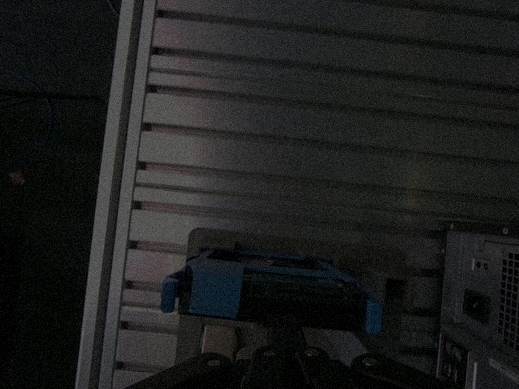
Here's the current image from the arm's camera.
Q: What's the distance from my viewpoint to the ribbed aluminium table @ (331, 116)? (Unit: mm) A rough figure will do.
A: 342
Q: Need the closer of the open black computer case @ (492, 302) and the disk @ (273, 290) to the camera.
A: disk
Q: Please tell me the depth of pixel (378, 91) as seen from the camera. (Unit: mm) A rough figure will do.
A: 344
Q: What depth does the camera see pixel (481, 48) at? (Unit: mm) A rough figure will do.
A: 347
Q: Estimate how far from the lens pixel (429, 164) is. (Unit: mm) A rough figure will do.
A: 341
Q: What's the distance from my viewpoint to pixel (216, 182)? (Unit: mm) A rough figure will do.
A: 338
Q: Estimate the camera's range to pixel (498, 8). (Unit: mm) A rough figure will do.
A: 347
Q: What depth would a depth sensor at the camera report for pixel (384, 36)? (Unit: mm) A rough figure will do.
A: 347
